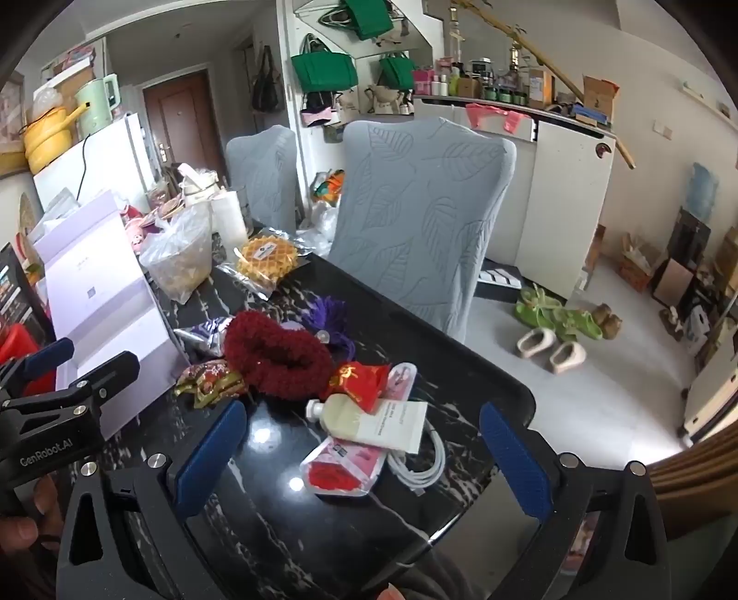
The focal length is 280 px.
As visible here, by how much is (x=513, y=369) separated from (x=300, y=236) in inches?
64.06

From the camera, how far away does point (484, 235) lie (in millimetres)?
478

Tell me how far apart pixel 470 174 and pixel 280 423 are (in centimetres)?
50.4

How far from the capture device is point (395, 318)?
1.174ft

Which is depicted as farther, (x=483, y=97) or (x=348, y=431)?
(x=483, y=97)

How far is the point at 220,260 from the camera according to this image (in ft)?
1.676

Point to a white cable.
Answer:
[425,462]

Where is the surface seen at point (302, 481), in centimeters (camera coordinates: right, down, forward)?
(-5.3, 14.5, 21.4)

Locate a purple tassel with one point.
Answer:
(330, 319)

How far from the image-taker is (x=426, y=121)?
0.538 metres

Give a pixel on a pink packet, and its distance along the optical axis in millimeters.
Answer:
[344,466], 208 millimeters

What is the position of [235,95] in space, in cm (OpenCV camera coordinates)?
(-147.9, -255.0, 231.0)

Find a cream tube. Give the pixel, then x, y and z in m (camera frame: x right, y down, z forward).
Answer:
(378, 420), at (0.013, 0.088, 0.227)

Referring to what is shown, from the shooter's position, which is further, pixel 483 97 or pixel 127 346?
pixel 483 97

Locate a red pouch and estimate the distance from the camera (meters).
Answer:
(360, 379), 0.253 meters

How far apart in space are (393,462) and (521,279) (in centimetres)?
149.2

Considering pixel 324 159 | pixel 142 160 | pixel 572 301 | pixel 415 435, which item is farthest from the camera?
pixel 324 159

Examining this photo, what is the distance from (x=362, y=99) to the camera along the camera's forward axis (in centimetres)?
188.9

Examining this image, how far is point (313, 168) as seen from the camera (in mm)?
2012

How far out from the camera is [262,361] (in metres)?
0.243

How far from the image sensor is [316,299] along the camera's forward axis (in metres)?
0.377

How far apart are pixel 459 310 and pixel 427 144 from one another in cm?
36.8
